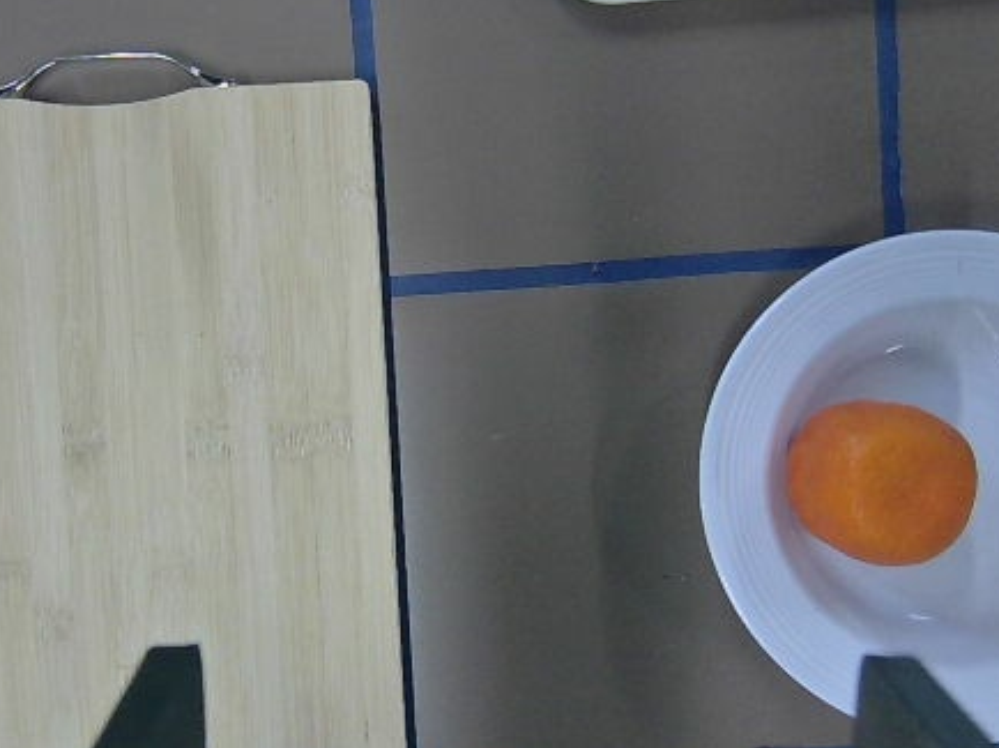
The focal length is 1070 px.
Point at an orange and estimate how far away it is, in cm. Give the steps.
Pixel: (882, 475)
Opposite edges: (882, 403), (882, 565)
Size in the image = 565 - 403 = 162 px
True size ≈ 7.0 cm
Depth = focal length * true size / size in the image = 1070 * 7.0 / 162 = 46.2 cm
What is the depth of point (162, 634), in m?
0.504
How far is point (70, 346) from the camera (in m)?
0.499
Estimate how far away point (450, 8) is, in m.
0.498
